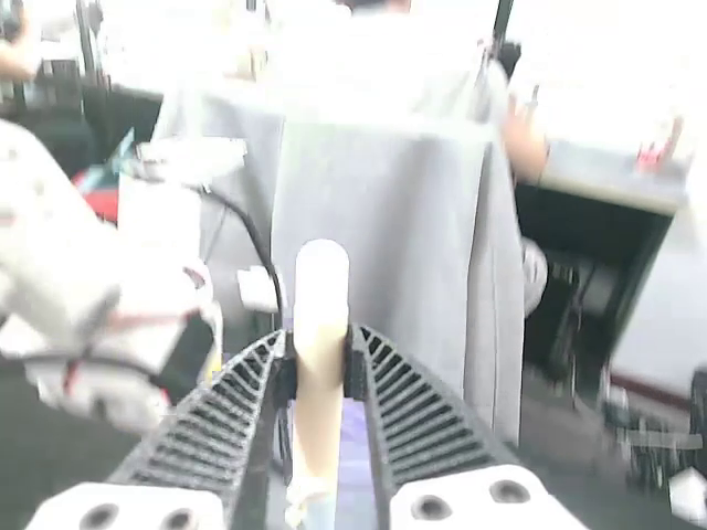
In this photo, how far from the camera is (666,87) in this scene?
1.549 m

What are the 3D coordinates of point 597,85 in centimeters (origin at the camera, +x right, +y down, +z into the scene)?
(76.4, -58.8, 163.5)

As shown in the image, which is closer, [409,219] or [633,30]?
[409,219]

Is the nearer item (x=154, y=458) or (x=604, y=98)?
(x=154, y=458)

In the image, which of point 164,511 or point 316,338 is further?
point 316,338

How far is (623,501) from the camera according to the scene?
0.399m

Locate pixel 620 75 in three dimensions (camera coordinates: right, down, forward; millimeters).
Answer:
(821, -607, 1596)

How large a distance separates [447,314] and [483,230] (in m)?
0.093

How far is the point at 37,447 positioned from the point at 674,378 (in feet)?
5.854

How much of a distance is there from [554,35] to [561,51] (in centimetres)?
5.6

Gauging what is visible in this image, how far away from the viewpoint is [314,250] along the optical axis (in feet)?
0.431

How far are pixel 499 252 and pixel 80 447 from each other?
15.81 inches

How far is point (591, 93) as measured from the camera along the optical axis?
165.0cm

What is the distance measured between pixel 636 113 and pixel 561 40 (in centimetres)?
33.9

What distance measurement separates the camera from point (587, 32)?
5.235 ft

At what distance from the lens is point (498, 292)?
50.9 centimetres

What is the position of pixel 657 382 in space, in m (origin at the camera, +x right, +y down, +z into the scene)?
(0.975, 0.388, 1.654)

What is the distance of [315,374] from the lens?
0.443 feet

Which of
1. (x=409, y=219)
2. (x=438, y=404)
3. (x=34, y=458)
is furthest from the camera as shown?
(x=409, y=219)

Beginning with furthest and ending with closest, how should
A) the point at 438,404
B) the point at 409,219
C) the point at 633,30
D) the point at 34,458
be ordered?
the point at 633,30 > the point at 409,219 > the point at 34,458 > the point at 438,404

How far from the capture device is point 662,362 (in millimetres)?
1631

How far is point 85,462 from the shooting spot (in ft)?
1.205

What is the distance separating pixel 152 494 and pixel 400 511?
0.123ft
